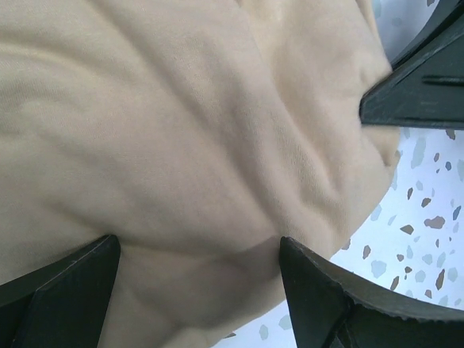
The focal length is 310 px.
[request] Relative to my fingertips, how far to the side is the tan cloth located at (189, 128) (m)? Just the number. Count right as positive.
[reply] -0.004
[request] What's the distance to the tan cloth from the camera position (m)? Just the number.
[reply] 0.147
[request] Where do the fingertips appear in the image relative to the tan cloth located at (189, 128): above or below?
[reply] below
